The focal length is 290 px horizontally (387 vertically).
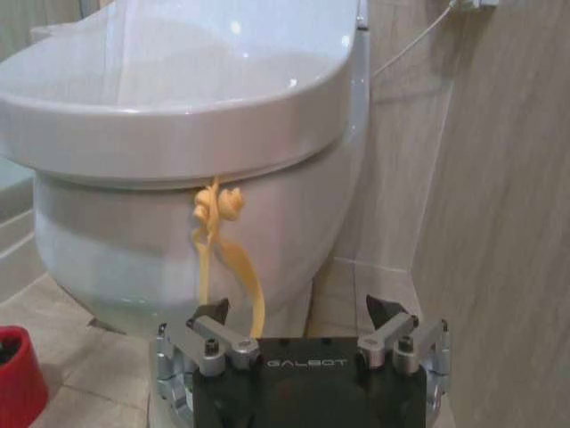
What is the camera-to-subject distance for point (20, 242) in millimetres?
782

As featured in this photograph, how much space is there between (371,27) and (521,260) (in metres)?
0.573

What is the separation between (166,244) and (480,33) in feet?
2.527

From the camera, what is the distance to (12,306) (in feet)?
2.131

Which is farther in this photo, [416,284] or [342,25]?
[416,284]

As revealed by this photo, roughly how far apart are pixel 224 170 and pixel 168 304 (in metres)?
0.086

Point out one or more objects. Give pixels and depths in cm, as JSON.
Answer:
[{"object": "yellow loop tag", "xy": [222, 242], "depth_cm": 21.4}]

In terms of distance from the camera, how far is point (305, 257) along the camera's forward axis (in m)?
0.301

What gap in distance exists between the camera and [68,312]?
0.658 meters

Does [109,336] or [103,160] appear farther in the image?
[109,336]

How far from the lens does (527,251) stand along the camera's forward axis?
42.0 centimetres

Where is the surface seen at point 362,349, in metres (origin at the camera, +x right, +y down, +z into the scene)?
(0.033, 0.044, 0.128)

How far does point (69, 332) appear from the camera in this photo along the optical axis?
616mm

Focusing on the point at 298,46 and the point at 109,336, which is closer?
the point at 298,46

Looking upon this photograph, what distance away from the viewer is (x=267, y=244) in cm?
24.9

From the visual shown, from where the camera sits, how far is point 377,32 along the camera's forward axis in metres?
0.780

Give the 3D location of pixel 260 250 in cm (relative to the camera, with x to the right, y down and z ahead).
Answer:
(-2.2, 2.1, 24.5)

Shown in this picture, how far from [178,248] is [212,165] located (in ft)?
0.168
